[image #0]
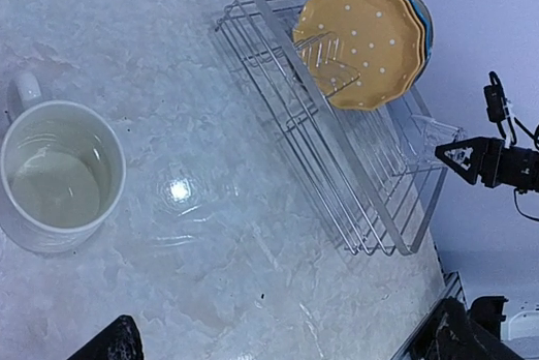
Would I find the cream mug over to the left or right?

left

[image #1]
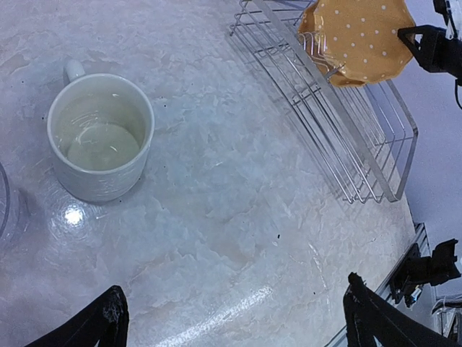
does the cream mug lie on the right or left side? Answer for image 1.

left

